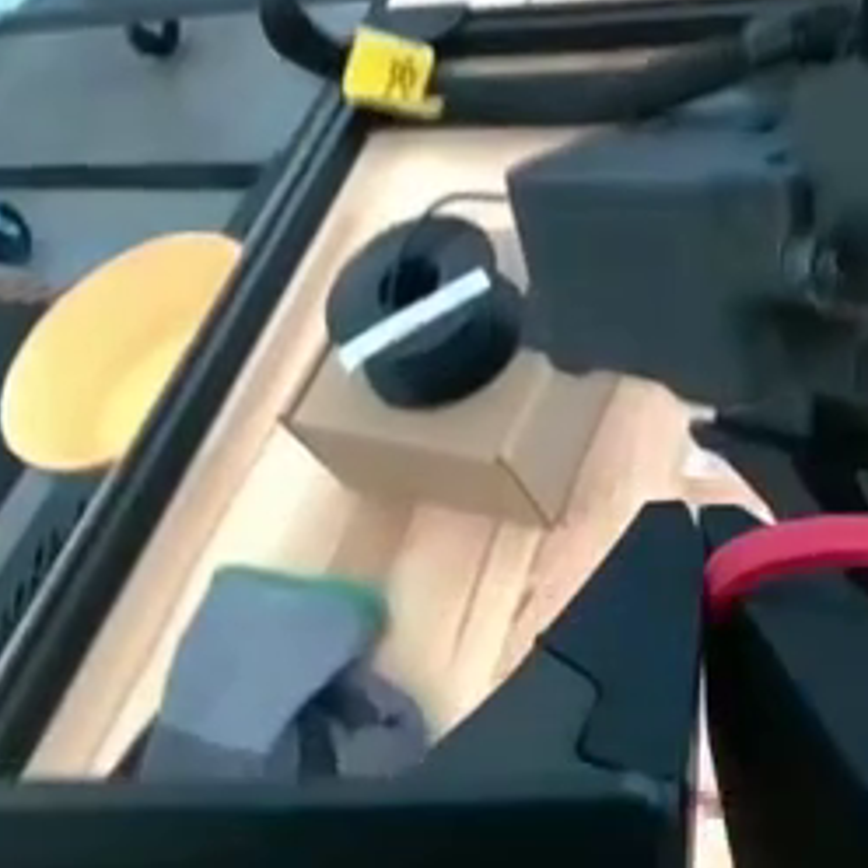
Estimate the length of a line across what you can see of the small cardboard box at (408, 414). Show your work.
Real size: about 11.4 cm
Edges: (299, 394), (585, 448)
Size in the image = sqrt((585 - 299)^2 + (448 - 394)^2) = 291 px
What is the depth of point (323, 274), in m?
0.564
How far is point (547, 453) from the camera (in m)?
0.421
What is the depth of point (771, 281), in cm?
13.5
